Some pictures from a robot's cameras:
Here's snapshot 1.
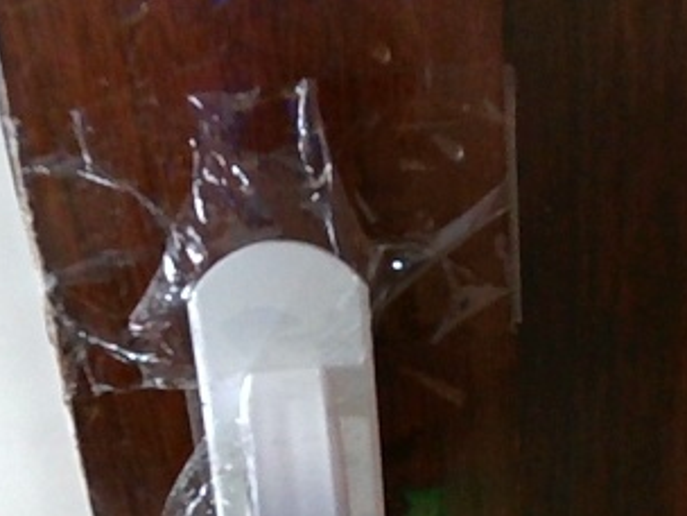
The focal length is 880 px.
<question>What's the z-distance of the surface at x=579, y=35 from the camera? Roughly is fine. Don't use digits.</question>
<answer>Nineteen centimetres</answer>
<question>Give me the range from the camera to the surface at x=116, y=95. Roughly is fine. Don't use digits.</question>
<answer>Fourteen centimetres</answer>
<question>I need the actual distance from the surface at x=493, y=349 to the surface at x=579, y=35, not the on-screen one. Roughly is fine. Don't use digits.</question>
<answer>Seven centimetres</answer>
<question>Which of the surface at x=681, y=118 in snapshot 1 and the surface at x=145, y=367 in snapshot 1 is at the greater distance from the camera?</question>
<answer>The surface at x=681, y=118 in snapshot 1</answer>
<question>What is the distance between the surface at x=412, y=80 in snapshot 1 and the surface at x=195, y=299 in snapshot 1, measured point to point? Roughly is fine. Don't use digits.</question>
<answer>Five centimetres</answer>
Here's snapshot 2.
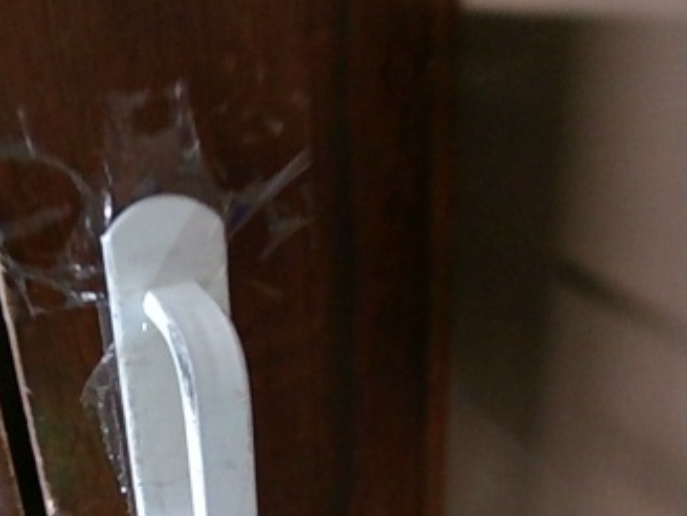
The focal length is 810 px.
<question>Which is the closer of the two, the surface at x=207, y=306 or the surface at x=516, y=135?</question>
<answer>The surface at x=207, y=306</answer>
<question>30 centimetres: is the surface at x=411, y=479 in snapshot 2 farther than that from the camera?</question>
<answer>Yes</answer>
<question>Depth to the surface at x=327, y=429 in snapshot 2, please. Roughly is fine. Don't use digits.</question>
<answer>Thirty-six centimetres</answer>
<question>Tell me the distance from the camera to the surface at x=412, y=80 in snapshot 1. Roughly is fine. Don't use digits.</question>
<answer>Fourteen centimetres</answer>
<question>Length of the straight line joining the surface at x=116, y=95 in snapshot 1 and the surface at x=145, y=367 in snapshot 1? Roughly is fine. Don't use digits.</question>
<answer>Four centimetres</answer>
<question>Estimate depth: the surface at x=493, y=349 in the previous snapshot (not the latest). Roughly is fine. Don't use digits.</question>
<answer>Fifteen centimetres</answer>
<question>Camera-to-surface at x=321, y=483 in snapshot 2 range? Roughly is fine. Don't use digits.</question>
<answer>Thirty-seven centimetres</answer>
